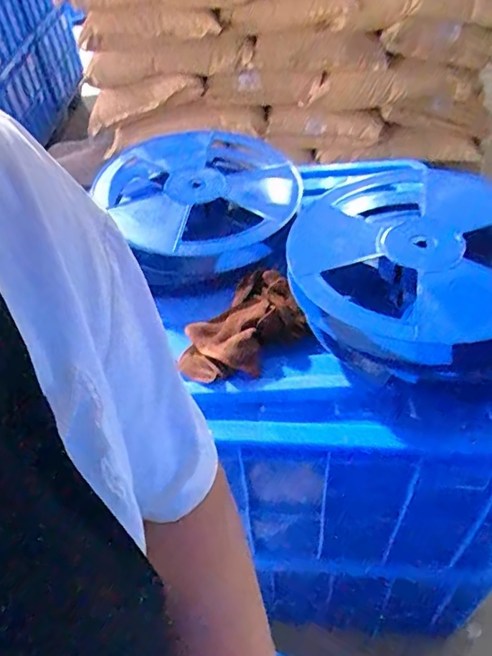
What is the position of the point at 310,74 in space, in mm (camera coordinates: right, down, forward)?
(234, -923, 1920)

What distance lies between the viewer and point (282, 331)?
27.20 inches

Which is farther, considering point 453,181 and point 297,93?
point 297,93

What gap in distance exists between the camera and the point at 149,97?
2009 millimetres

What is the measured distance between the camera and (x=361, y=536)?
0.759 meters

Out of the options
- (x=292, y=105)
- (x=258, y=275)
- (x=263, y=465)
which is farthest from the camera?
(x=292, y=105)

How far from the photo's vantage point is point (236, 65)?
1.930m

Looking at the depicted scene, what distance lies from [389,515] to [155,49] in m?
1.814

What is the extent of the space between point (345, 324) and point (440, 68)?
1.650 m

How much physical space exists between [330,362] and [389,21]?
1.693 m

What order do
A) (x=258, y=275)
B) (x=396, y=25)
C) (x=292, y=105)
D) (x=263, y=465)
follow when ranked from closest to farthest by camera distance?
(x=263, y=465) → (x=258, y=275) → (x=396, y=25) → (x=292, y=105)

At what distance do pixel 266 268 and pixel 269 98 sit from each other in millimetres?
1471

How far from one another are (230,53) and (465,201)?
1.478 metres

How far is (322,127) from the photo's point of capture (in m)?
2.175

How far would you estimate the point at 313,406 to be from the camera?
2.082 ft

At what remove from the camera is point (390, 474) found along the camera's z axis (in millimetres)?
651

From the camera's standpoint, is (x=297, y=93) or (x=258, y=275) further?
(x=297, y=93)

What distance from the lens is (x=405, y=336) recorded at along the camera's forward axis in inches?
22.21

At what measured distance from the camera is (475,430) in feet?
1.923

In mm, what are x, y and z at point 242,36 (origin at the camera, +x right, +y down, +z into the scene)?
(-11, -1017, 1844)

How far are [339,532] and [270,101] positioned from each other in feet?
5.636

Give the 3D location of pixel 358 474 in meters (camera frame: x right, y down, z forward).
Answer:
(0.140, 0.182, 0.655)

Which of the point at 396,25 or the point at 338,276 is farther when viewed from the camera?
the point at 396,25
